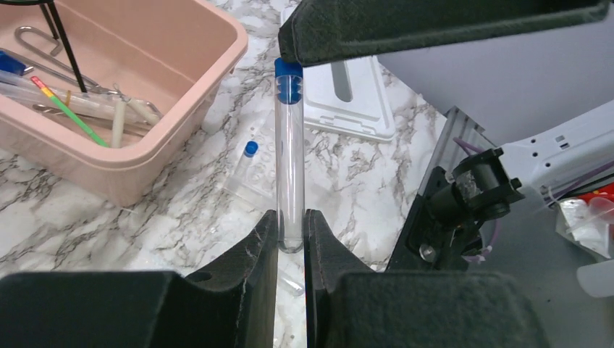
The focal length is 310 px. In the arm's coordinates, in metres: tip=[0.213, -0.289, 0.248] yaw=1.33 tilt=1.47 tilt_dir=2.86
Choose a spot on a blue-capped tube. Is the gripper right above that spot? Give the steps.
Blue-capped tube: at (288, 72)
Spot straight below the gripper: (294, 217)
Offset right in the image ≈ -0.021 m
Offset up in the image ≈ 0.042 m
Image right, in the arm's axes = (cos(yaw), sin(yaw)) = (cos(1.33), sin(1.33)) = (0.238, 0.971)
Image up, in the arm's axes = (-sin(yaw), cos(yaw)) = (-0.971, 0.238)
Move = offset right × image right + offset up × image up = -0.021 × (0.238, 0.971) + 0.042 × (-0.971, 0.238) = (-0.046, -0.010) m
Goal = tip + move = (0.213, -0.289) + (-0.046, -0.010) = (0.167, -0.299) m
Length of the move = √((-0.046)² + (-0.010)²) = 0.047 m
Lined up (within 0.02 m)? 0.047 ≥ 0.02, so no
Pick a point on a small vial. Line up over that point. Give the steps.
Small vial: at (250, 150)
Spot straight below the gripper: (294, 217)
Offset right in the image ≈ 0.000 m
Offset up in the image ≈ 0.146 m
Image right, in the arm's axes = (cos(yaw), sin(yaw)) = (cos(1.33), sin(1.33)) = (0.238, 0.971)
Image up, in the arm's axes = (-sin(yaw), cos(yaw)) = (-0.971, 0.238)
Move = offset right × image right + offset up × image up = 0.000 × (0.238, 0.971) + 0.146 × (-0.971, 0.238) = (-0.142, 0.035) m
Goal = tip + move = (0.213, -0.289) + (-0.142, 0.035) = (0.071, -0.254) m
Length of the move = √((-0.142)² + 0.035²) = 0.146 m
Lined up before moving (within 0.02 m)? 0.146 ≥ 0.02, so no
